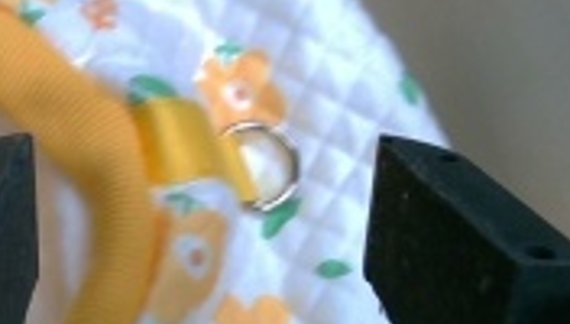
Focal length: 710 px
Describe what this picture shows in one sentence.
A white quilted fabric item with orange flowers, green leaves, a yellow-orange strap and a metal ring is seen between two dark gripper jaws.
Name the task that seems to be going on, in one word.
Grasping
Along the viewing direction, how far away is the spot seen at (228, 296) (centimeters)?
17.2 centimeters.
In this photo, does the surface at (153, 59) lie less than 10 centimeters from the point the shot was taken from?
Nope.
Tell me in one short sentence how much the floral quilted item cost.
I can't tell its price from the photo.
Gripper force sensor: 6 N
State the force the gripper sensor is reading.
6 N
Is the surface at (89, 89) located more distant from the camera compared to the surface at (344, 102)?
Nope.
